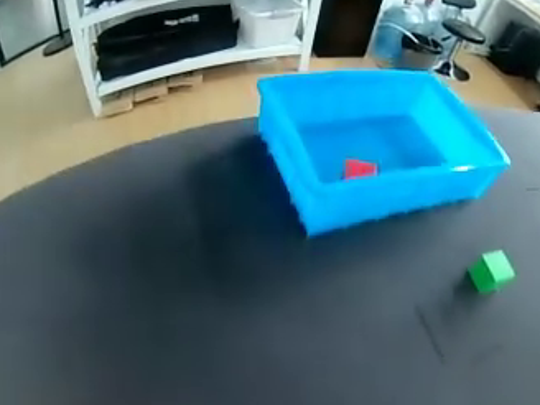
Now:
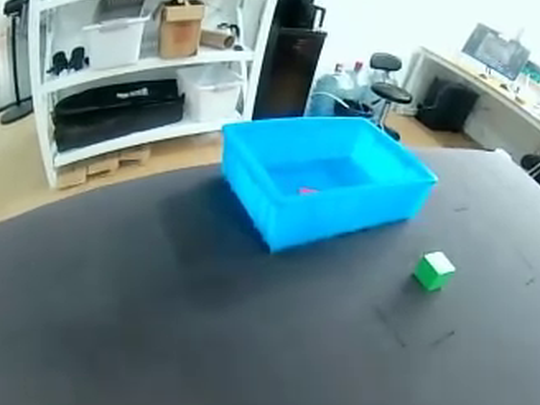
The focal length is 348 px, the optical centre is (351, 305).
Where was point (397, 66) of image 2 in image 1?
[471, 4]
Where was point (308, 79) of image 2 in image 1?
[375, 9]
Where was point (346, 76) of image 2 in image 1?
[416, 9]
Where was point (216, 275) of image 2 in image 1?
[245, 262]
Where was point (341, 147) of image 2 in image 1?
[401, 104]
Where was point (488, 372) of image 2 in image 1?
[523, 395]
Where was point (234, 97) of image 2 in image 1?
[293, 24]
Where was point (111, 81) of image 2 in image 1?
[157, 9]
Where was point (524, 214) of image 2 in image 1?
out of view
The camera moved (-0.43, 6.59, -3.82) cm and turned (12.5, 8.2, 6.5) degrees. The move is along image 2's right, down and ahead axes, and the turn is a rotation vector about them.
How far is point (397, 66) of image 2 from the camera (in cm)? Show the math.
In image 1: (471, 4)
Lens distortion: too large to triangulate
Estimated depth ≈ 204.4 cm
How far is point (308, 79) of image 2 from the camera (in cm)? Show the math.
In image 1: (375, 9)
Lens distortion: too large to triangulate
Estimated depth ≈ 176.6 cm
